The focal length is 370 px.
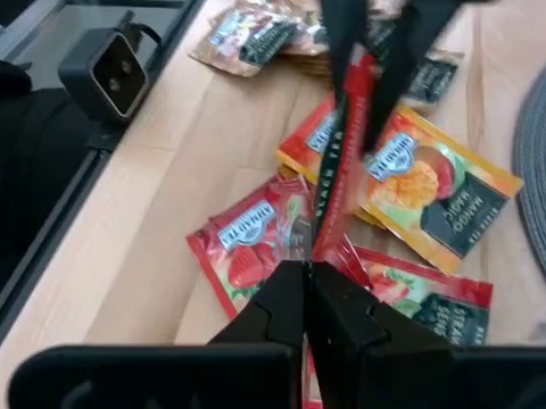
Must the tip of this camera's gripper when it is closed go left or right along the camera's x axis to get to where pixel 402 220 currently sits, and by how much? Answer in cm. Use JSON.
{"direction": "right", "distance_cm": 5.5}

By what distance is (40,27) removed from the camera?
1.80 metres

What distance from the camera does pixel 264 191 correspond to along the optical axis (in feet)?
0.68

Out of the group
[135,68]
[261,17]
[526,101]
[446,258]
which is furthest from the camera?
[261,17]

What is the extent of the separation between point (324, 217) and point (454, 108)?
6.43 inches

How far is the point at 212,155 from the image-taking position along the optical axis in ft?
0.78

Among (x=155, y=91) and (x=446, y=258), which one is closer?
(x=446, y=258)

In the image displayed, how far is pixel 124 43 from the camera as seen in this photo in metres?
0.25

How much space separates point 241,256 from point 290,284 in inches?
4.20

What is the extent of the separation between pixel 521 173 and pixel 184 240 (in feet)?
0.62

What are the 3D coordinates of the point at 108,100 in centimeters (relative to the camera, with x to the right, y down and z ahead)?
(-10.6, -6.7, 23.9)

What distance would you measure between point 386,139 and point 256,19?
0.521ft

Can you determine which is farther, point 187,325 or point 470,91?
point 470,91

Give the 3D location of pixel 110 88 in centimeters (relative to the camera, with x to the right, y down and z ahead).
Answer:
(-10.4, -7.5, 23.9)

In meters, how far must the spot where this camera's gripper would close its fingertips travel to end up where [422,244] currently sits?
0.10

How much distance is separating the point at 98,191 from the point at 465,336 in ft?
0.72

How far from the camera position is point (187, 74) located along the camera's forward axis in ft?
0.94

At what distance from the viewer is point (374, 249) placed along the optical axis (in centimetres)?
19.2

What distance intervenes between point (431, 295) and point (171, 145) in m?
0.18

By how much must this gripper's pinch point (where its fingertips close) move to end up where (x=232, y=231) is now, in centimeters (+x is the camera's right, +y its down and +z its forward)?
(-3.1, -0.5, 8.9)

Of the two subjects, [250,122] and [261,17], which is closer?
[250,122]

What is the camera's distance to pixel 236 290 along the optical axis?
0.18 meters

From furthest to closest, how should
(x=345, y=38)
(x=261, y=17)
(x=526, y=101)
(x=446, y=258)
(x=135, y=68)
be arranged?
(x=261, y=17) > (x=135, y=68) > (x=526, y=101) > (x=446, y=258) > (x=345, y=38)

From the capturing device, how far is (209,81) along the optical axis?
27.8 centimetres

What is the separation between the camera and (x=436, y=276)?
177 mm

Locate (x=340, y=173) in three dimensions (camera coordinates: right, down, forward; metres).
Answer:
(0.022, -0.010, 0.123)

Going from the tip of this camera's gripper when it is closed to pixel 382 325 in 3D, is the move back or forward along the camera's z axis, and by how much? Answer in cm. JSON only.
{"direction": "back", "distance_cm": 4.2}
